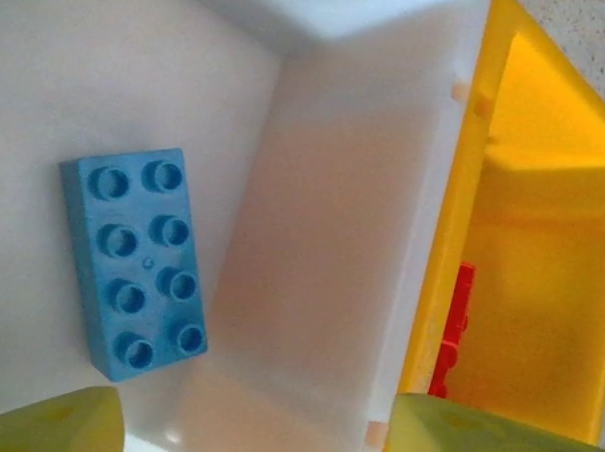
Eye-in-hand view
[request] For a straight-on approach to the white bin at (342, 228), what lateral and vertical repositioning does the gripper need first? Answer in cm. Positive means right and up.
[reply] +2.4, +0.7
[request] how far in front of the tool tip is the light blue eight-stud brick at (135, 262), along the approach
Answer in cm.
[reply] 5.8
[request] In this wrist-cam shot, is the light blue eight-stud brick at (135, 262) on the left or the right side of the fingers?
[reply] left
[request] What is the separation between the fingertips and the yellow-orange bin at (529, 242)? Answer in cm.
[reply] 18.1
